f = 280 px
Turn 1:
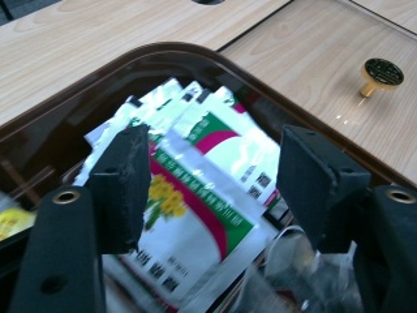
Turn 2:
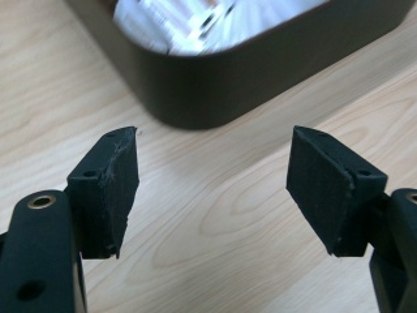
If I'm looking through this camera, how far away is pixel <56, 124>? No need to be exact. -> 188 millimetres.
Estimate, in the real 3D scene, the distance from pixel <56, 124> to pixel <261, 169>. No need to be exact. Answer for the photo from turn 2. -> 140 millimetres.
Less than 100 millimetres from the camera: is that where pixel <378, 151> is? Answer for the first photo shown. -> No.
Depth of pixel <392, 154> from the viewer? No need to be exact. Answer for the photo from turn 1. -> 230 millimetres.
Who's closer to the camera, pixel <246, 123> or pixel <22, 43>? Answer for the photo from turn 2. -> Pixel <246, 123>.
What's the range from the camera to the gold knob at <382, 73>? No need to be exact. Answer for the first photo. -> 237 millimetres.
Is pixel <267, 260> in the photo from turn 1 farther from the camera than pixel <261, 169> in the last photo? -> No.
